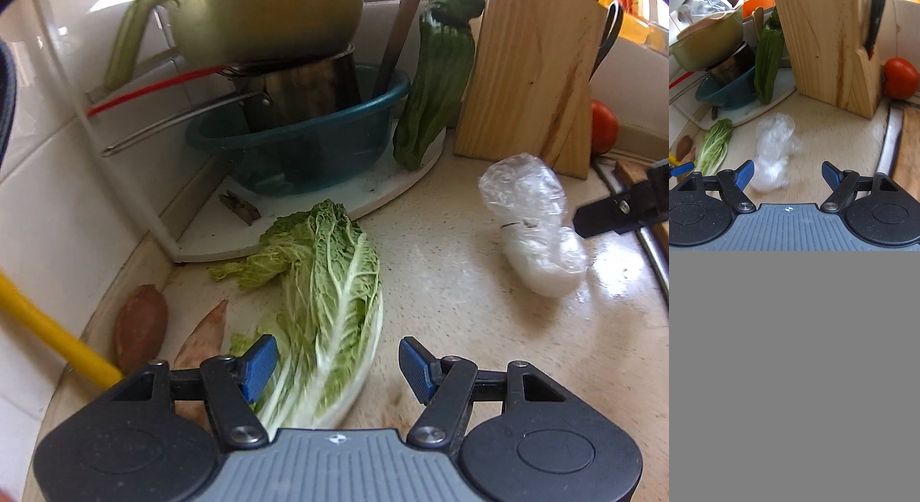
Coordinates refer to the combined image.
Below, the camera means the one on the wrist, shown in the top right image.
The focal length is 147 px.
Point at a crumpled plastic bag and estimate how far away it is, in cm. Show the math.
Pixel: (775, 150)
Edge pixels: (773, 190), (781, 112)
Apparent span = √((781 − 773)² + (190 − 112)²) = 78 px
Physical span ≈ 10.0 cm
Depth = focal length × physical span / apparent span = 147 × 10.0 / 78 = 18.8 cm
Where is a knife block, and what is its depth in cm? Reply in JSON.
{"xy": [828, 53], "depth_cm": 16.0}
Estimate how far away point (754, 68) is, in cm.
24.2
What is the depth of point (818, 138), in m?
0.22
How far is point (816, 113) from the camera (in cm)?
24.7
